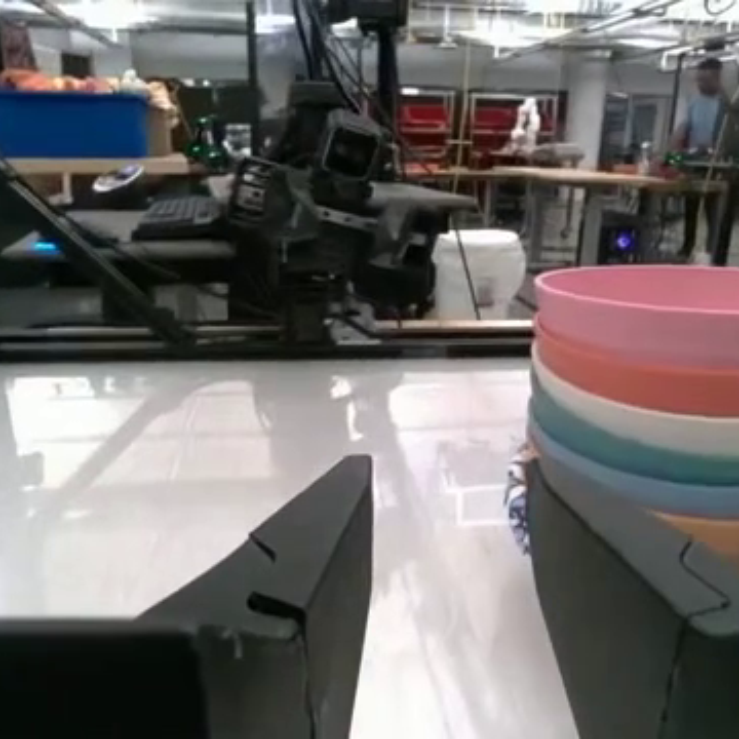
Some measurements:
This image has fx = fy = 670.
What left-right shift would put the TCP in line with the orange bowl at (696, 391), in meters?
=> Right 0.111 metres
Tell me the sideways distance I'd have to cover to line up with the pink bowl at (666, 315). In meters, please.
=> Right 0.097 metres
In this wrist-cam shot, is the teal bowl at (633, 458) on the left or the right side of the fingers?
=> Right
